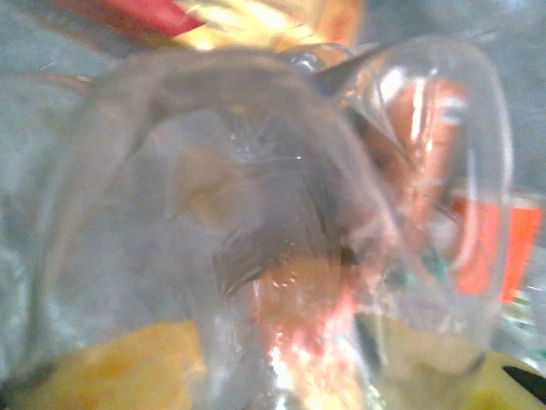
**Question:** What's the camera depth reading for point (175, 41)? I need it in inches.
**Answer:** 5.0

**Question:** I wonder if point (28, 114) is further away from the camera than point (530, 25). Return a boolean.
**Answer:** false

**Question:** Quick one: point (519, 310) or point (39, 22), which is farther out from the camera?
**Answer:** point (519, 310)

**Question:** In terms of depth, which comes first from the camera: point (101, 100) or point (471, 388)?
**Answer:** point (471, 388)

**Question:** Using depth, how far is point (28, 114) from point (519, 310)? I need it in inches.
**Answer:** 15.8

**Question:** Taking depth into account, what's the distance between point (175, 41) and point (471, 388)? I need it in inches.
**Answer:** 5.4

